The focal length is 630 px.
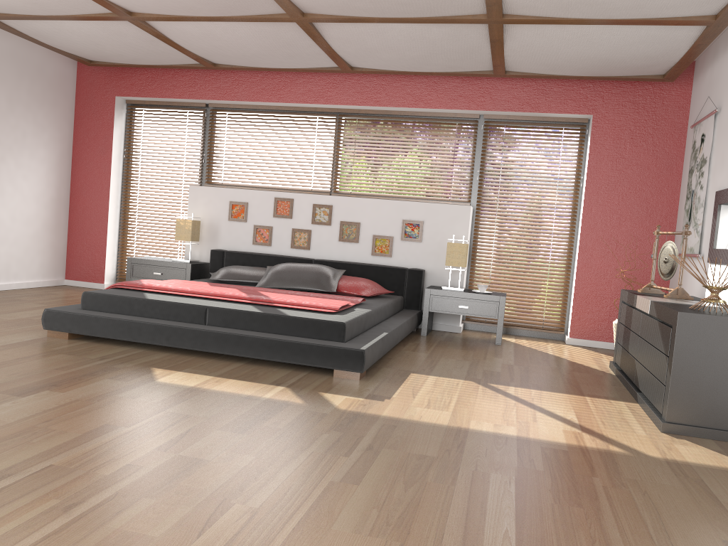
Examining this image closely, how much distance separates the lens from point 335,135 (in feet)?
21.2

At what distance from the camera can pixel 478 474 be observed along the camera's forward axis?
2.35 m

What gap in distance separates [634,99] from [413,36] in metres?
2.26

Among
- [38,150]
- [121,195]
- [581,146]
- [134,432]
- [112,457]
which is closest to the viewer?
[112,457]

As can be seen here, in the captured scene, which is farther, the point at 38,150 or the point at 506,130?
the point at 38,150

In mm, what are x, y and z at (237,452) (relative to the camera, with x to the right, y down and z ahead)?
(-473, 673, 2363)

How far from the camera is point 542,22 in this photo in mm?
4210

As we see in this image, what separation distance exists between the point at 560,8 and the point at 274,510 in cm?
345

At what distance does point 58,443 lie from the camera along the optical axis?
2.30 metres

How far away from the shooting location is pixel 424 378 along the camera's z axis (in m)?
3.89

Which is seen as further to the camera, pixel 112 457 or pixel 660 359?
pixel 660 359

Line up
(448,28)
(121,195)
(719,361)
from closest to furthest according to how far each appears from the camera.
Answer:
(719,361)
(448,28)
(121,195)

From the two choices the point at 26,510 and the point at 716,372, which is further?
the point at 716,372

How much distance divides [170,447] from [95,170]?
5352 mm

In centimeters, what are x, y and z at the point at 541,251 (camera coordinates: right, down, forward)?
(169, -21, 602)

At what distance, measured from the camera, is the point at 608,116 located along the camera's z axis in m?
5.67

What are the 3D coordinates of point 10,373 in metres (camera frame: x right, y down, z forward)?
(-1.79, 0.51, 3.19)

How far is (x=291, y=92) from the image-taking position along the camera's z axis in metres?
6.35

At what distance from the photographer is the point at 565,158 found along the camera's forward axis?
19.5 feet

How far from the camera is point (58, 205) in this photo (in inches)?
269

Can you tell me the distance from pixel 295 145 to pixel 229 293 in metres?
2.59

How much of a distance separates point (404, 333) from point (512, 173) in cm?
216

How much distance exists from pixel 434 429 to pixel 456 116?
4012 millimetres
